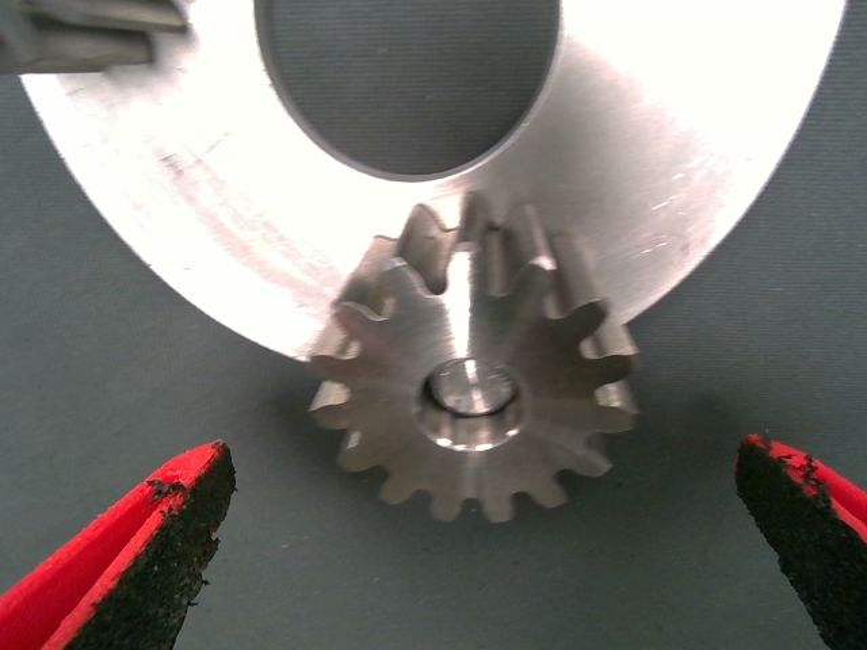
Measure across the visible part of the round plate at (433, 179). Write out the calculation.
Physical size ~ 12.5 cm
Opposite edges: (77, 179), (766, 179)
Size in the image = 766 - 77 = 689 px
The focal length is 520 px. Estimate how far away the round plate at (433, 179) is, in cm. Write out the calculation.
Distance = focal length * physical size / size in the image = 520 * 12.5 / 689 = 9.4 cm
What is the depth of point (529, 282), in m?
0.069
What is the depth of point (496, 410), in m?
0.087
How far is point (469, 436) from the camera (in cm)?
8.6
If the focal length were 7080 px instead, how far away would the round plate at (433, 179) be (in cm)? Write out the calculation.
Distance = focal length * physical size / size in the image = 7080 * 12.5 / 689 = 128.4 cm
